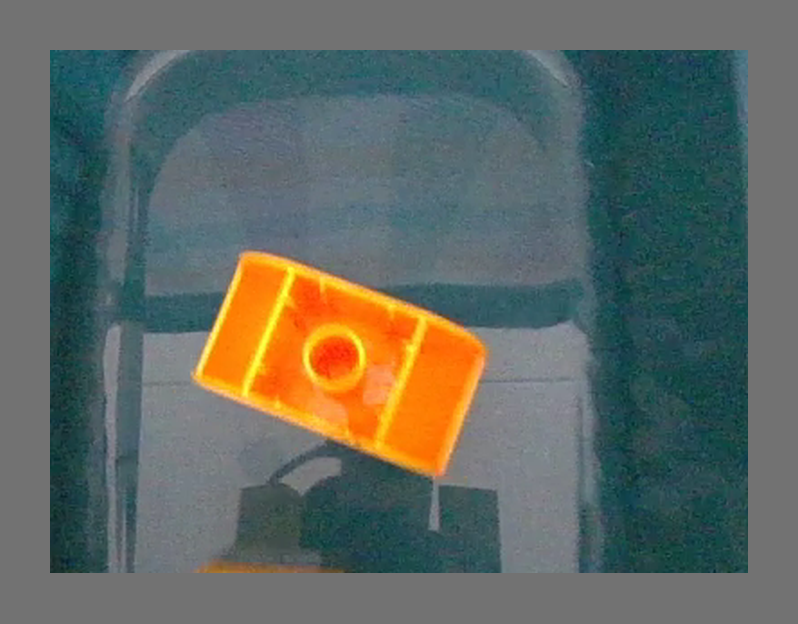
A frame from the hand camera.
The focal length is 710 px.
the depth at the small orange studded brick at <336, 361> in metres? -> Approximately 0.153 m
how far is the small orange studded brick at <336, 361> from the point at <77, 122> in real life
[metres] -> Approximately 0.102 m
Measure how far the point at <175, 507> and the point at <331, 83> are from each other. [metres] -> Approximately 0.129 m
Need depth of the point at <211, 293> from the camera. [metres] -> Approximately 0.199 m
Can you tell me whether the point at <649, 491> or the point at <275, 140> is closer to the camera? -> The point at <649, 491>
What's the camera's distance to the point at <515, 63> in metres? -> Approximately 0.208 m
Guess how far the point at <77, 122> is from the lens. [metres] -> Approximately 0.187 m
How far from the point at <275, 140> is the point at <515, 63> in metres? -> Approximately 0.071 m
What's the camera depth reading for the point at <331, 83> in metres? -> Approximately 0.208 m
